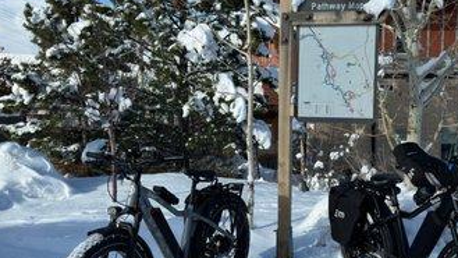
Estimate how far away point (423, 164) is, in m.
3.131
